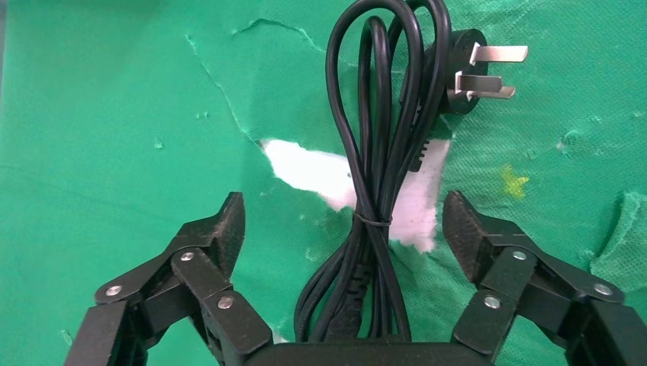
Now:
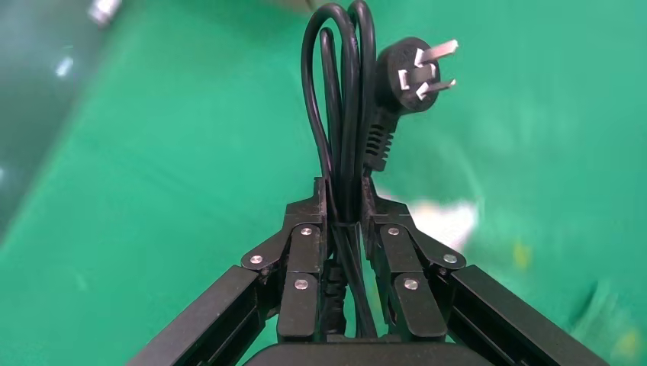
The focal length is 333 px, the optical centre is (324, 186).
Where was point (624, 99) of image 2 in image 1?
out of view
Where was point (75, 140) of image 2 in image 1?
[4, 178]
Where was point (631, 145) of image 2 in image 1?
out of view
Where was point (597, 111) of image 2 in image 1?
out of view
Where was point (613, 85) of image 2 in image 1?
out of view
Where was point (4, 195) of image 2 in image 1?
out of view
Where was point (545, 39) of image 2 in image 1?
out of view
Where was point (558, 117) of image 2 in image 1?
out of view
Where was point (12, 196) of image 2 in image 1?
out of view
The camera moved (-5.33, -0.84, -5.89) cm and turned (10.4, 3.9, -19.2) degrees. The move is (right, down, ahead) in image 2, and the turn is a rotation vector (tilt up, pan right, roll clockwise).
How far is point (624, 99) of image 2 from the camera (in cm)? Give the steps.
In image 1: out of view, so can't triangulate
Depth by eye ≈ 46.1 cm
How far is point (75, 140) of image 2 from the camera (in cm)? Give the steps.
In image 1: (4, 178)
Lens distortion: small
Corrected for the turn = (4, 178) rotated by (-10.4, -3.9, 19.2) degrees = (-24, 124)
Shift in x = -24 - 75 = -99 px
Pixels from centre = -24 - 324 = -348 px
Depth = (focal length × move right - pixels from centre × move ahead) / shift = (333 × (-5.33) - (-348) × (-5.89)) / (-99) = (-1774.89 - 2049.72) / (-99) = -3824.61 / (-99) = 38.6 cm
